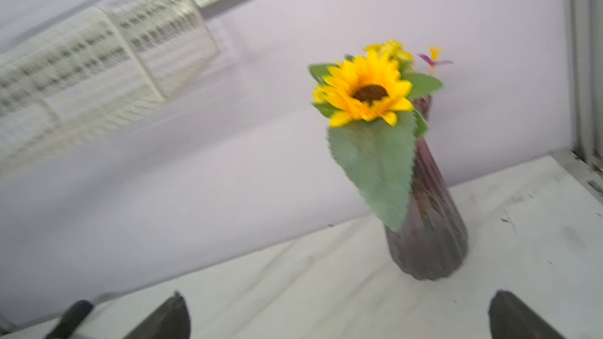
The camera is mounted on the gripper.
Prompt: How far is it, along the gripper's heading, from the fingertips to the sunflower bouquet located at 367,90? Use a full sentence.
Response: The forward distance from the fingertips along the gripper's pointing direction to the sunflower bouquet located at 367,90 is 211 millimetres.

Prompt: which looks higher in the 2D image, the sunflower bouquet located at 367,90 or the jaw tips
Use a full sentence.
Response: The sunflower bouquet located at 367,90 is higher in the 2D image.

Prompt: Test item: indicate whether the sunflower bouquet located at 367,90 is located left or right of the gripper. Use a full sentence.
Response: Horizontally, the sunflower bouquet located at 367,90 is offset from the gripper to the right.

